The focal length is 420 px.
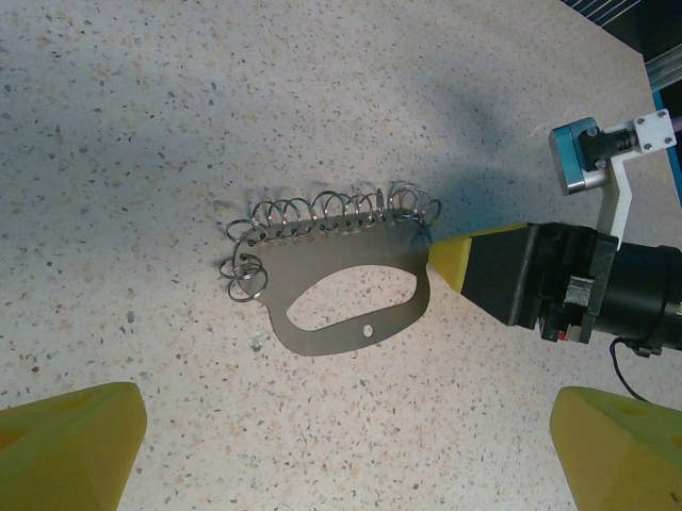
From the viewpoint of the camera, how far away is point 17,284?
17.6 centimetres

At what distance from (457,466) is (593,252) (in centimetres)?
16.5

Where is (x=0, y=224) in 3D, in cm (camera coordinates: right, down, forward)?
(-14.8, -1.3, 17.8)

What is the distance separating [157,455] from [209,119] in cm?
17.8

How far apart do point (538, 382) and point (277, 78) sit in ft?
1.015

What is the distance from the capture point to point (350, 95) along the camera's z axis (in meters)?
0.302

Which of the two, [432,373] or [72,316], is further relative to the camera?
[432,373]

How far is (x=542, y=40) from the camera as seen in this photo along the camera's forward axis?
1.586ft

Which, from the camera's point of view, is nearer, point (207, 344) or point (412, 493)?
point (207, 344)

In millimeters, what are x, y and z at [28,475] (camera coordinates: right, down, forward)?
(-47, 33, 62)

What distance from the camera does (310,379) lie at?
23.7 cm

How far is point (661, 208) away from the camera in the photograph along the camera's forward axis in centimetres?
55.4

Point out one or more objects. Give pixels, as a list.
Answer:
- keyring (341, 261)

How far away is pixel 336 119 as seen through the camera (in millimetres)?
290

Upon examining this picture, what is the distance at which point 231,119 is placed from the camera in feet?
0.812

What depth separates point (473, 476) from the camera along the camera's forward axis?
0.926 feet

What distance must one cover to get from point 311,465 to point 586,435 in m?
0.177

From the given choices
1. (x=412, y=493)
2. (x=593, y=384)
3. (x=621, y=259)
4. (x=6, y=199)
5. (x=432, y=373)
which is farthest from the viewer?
(x=593, y=384)
